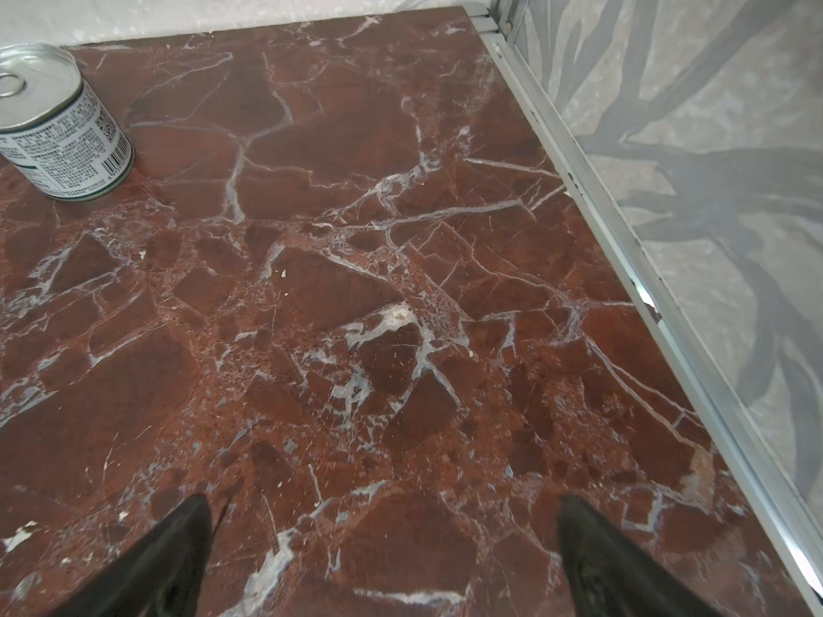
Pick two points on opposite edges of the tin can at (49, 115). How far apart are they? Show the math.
Real size ≈ 7.1 cm
Opposite edges: (8, 160), (85, 78)
Size in pixels = √((85 − 8)² + (160 − 78)²) = 112 px
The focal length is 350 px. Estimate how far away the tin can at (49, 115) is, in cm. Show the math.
Distance from the camera = focal length × real size / size in pixels = 350 × 7.1 / 112 = 22.2 cm
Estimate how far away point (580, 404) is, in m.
0.23
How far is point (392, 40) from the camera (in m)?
0.36
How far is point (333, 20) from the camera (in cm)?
36.9
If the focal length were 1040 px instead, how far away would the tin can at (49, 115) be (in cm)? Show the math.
Distance from the camera = focal length × real size / size in pixels = 1040 × 7.1 / 112 = 65.9 cm
